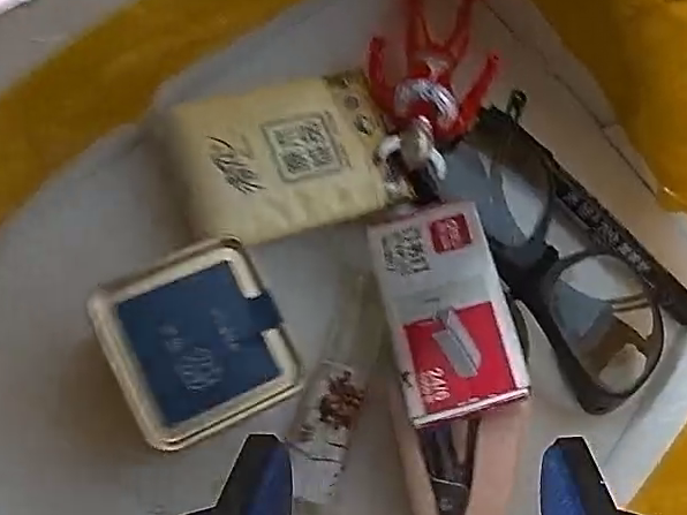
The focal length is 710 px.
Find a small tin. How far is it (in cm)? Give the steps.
Pixel: (198, 350)
Opposite edges: (160, 264), (235, 422)
Span in pixels = √((235 − 160)² + (422 − 264)²) = 175 px
Real span ≈ 4.6 cm
Depth = focal length × real span ÷ span in pixels = 710 × 4.6 ÷ 175 = 18.7 cm
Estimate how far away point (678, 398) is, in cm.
28.2
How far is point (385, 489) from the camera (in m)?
0.238
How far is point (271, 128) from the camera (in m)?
0.230
